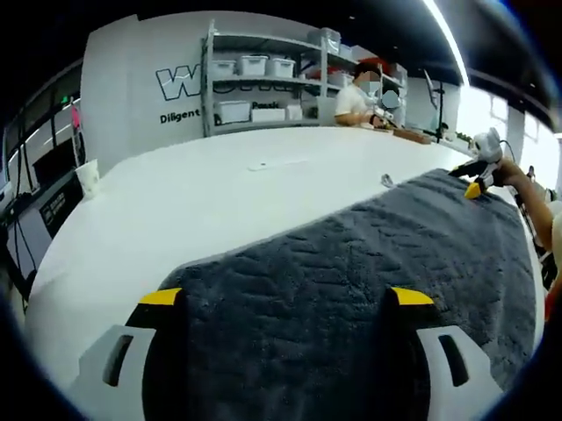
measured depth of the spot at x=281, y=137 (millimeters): 681
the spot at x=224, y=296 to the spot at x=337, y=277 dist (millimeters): 69
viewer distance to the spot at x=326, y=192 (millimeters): 260
